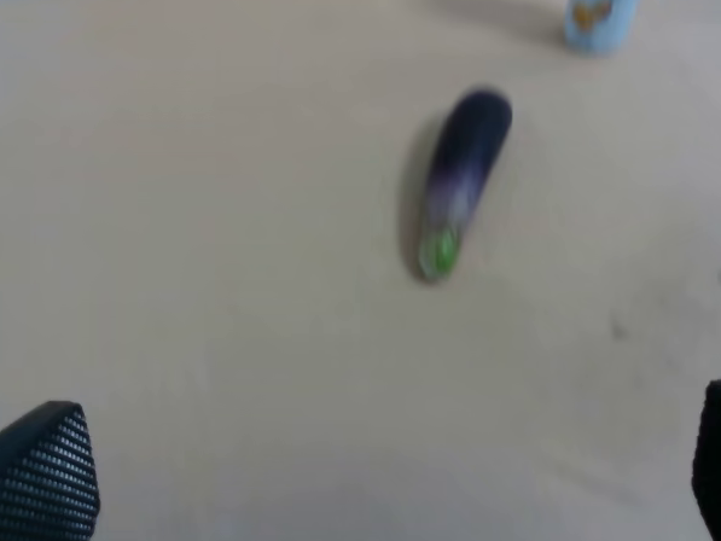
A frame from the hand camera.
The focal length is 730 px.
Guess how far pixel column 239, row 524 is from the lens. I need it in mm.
Roughly 353 mm.
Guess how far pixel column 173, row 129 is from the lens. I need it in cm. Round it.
Roughly 50 cm.
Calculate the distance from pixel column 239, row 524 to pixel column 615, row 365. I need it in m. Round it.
Roughly 0.21 m.
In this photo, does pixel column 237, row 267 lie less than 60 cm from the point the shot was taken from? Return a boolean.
True
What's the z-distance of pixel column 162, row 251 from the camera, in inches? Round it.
Roughly 17 in.
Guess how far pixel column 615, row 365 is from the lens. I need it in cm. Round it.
Roughly 40 cm.
